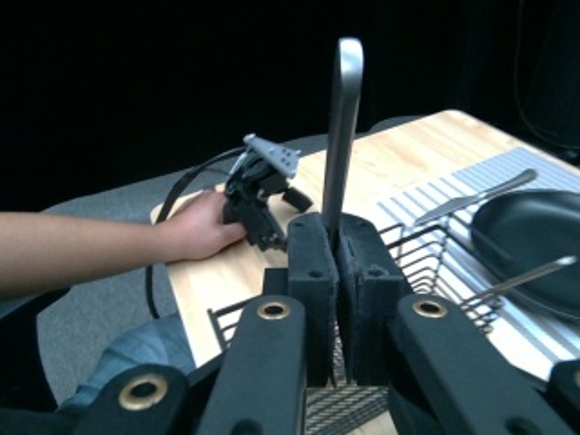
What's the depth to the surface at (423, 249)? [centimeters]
Around 47.9 centimeters.
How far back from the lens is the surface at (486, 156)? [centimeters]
The depth is 61.9 centimeters.
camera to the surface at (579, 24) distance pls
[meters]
1.296 meters, roughly.
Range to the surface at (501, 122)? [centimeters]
Approximately 164.6 centimeters.
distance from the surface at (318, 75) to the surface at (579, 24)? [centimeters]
About 88.3 centimeters, straight-line.
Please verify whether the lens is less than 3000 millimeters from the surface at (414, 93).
Yes.
